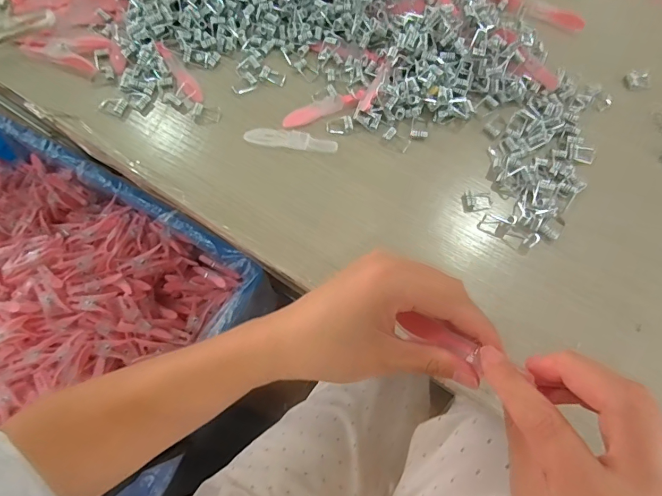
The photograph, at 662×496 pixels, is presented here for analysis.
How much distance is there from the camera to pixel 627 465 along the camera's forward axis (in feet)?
0.51

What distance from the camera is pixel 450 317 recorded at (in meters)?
0.20

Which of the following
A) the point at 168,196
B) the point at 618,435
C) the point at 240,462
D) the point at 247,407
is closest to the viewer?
the point at 618,435

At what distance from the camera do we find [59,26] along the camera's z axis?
400 mm

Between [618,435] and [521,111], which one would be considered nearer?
[618,435]

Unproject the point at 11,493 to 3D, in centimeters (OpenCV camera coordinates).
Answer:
(-17.1, 13.2, 22.4)

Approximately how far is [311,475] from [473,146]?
0.37 meters

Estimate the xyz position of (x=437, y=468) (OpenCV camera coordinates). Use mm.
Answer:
(92, 191, 361)

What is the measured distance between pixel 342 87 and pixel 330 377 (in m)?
0.27

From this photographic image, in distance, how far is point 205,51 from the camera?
390mm

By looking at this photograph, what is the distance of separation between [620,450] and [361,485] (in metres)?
0.36

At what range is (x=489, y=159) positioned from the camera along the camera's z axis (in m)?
0.35

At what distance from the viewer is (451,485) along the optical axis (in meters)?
0.34

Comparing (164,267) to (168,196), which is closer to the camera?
(168,196)

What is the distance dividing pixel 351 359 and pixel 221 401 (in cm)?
8.9

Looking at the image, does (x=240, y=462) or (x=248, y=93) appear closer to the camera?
(x=248, y=93)

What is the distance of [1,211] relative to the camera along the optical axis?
77.2 cm

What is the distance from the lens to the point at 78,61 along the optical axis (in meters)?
0.38

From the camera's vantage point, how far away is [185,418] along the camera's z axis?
0.25 metres

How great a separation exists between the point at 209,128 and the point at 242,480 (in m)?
0.37

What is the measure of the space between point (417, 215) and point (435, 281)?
13.8 centimetres

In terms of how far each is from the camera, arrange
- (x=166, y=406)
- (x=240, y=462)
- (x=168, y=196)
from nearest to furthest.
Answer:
(x=166, y=406)
(x=168, y=196)
(x=240, y=462)

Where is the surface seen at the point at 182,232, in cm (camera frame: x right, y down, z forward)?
(-25.0, -2.6, 70.2)
